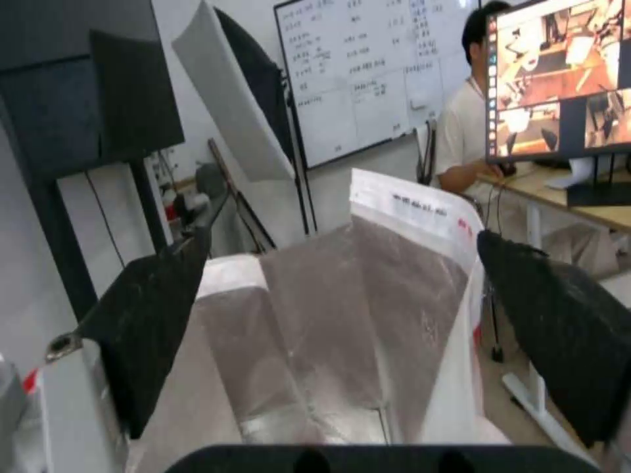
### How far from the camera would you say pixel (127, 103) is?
around 98.8 cm

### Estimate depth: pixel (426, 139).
around 193.3 cm

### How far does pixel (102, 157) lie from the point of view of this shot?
around 84.0 cm

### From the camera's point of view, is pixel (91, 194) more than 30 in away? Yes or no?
yes

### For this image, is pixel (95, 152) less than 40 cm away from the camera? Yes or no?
no

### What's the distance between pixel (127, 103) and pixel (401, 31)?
around 225.2 cm

